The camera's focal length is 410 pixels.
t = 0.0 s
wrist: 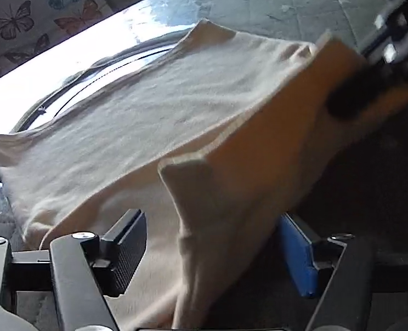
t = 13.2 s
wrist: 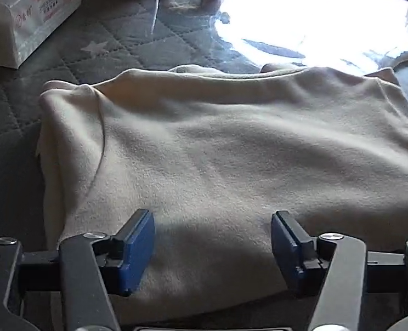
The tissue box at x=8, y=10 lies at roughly 9.8 inches from the camera.
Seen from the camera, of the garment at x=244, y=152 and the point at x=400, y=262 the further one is the garment at x=244, y=152.
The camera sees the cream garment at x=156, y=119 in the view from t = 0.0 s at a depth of 13.6 inches.
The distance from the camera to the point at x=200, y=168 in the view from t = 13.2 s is 8.4 inches.
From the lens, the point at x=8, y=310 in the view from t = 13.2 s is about 2.6 inches away.
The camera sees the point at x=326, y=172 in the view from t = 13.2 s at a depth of 8.5 inches.
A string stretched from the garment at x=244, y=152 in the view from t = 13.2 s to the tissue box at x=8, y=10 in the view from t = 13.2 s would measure 7.5 inches.
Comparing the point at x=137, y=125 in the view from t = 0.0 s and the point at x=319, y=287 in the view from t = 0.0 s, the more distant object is the point at x=137, y=125 in the view from t = 0.0 s.
